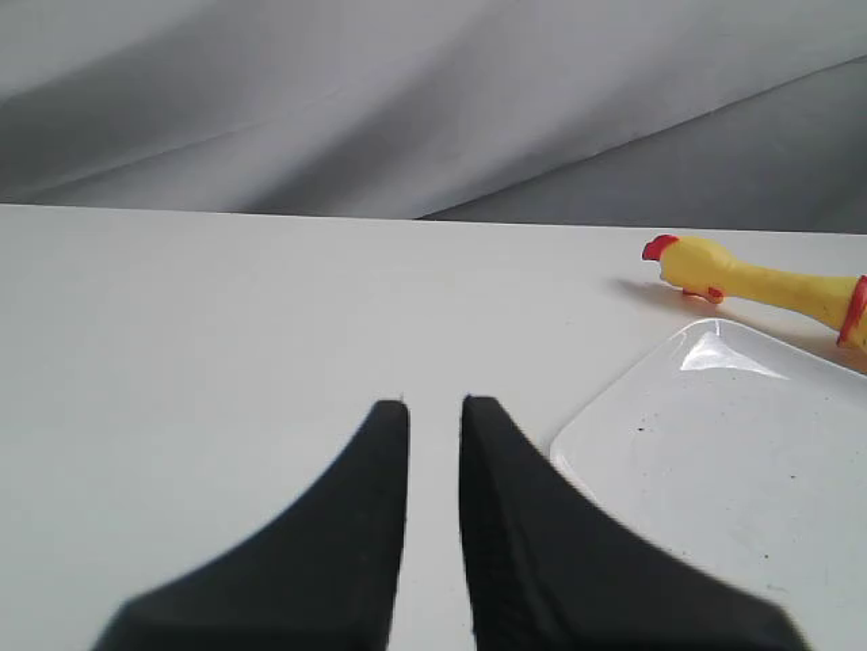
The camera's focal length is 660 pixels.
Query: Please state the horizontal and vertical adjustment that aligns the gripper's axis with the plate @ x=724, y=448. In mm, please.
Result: 170 millimetres to the right / 150 millimetres down.
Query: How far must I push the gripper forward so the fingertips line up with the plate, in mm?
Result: 236 millimetres.
